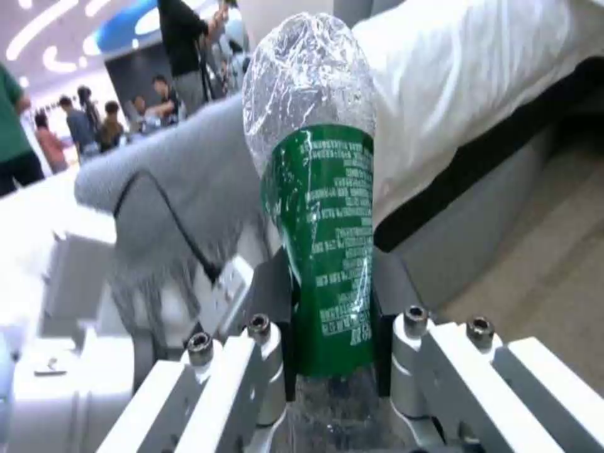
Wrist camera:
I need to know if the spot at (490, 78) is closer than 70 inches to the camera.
yes
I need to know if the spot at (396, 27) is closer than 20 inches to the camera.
no
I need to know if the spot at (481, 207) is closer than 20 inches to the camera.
no
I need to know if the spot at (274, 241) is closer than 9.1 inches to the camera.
no
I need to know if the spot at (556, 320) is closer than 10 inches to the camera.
no
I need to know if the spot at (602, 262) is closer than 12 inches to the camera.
no
